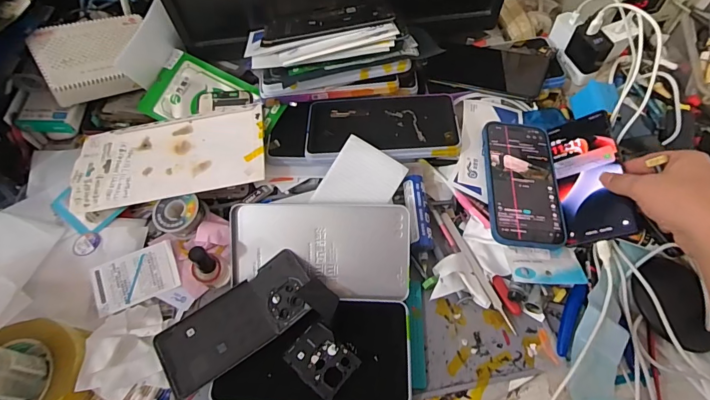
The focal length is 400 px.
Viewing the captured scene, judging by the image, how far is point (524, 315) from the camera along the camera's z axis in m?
0.41

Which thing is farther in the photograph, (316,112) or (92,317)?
(316,112)

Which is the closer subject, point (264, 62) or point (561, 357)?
point (561, 357)

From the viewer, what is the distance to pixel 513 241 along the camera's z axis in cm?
41.8

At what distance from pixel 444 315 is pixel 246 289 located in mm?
213

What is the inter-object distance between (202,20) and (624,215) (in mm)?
555

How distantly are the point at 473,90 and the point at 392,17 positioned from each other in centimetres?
15.0

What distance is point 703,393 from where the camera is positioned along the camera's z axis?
370 millimetres

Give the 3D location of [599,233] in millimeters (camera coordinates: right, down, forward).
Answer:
(255, 35, 403)

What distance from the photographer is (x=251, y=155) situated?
479 millimetres

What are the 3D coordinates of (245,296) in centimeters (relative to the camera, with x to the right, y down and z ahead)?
(-11.4, 10.0, 41.4)

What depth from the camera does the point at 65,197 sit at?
0.49 m

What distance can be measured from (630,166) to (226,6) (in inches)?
20.80

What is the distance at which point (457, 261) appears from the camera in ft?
1.41

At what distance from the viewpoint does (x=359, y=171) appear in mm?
465

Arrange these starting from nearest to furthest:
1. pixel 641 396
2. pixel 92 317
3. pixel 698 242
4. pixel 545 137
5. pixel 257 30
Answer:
pixel 698 242
pixel 641 396
pixel 92 317
pixel 545 137
pixel 257 30

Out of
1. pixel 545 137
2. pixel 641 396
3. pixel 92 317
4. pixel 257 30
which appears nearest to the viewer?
pixel 641 396

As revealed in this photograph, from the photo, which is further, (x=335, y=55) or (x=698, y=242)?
(x=335, y=55)

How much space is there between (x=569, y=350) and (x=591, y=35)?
0.40 meters

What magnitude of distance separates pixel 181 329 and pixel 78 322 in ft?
0.40

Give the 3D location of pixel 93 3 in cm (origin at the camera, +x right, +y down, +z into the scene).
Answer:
(-36.8, -27.7, 57.1)

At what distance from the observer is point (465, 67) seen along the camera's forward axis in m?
0.74

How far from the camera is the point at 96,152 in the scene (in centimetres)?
50.8
